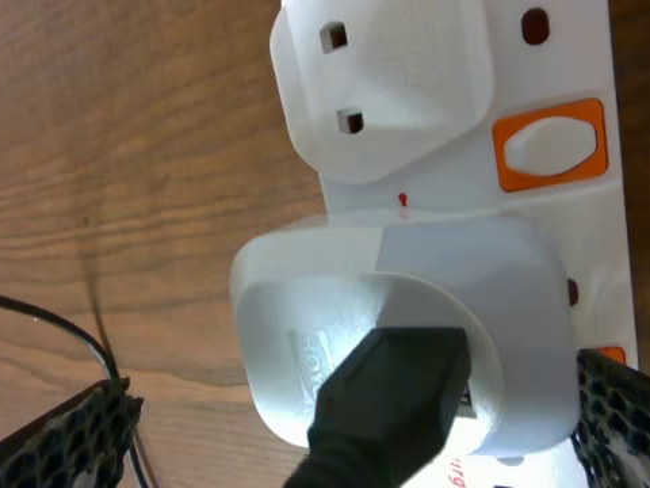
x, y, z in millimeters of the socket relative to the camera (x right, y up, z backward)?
(23, 32, -89)
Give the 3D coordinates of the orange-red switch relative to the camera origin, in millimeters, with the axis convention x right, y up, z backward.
(45, 20, -88)
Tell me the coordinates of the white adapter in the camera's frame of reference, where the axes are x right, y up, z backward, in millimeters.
(3, -11, -77)
